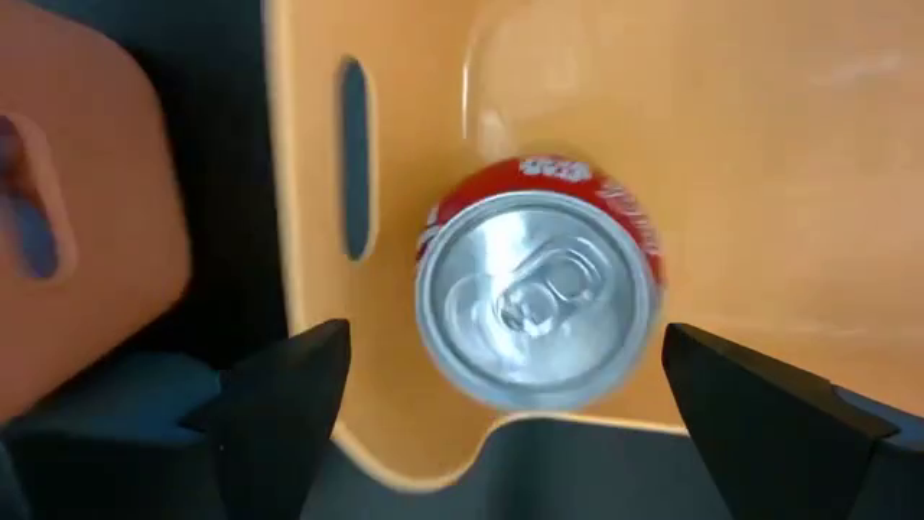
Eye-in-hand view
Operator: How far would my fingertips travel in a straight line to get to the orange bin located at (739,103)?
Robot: About 16.5 cm.
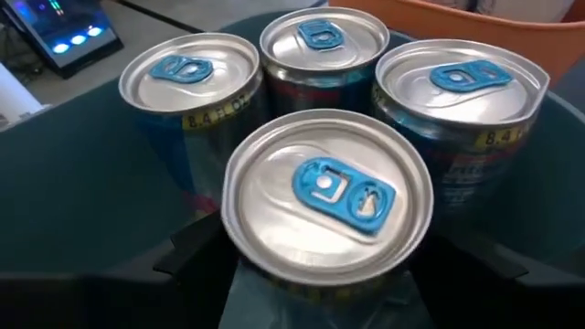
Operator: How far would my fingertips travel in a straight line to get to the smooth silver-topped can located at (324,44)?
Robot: About 6.9 cm.
